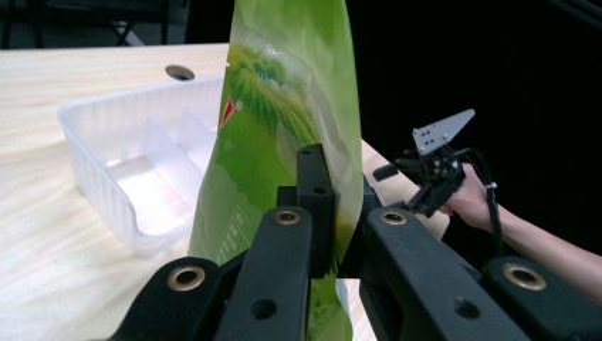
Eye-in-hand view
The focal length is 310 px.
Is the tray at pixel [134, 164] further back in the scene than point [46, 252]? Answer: Yes
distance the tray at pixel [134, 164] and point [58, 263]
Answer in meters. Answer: Around 0.136 meters.
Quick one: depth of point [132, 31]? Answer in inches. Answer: The depth is 62.7 inches.
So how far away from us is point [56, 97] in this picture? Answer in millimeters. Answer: 389 millimeters.
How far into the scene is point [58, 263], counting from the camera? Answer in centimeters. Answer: 26.6 centimeters from the camera.
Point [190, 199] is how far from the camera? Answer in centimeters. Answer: It's 35.7 centimeters away.
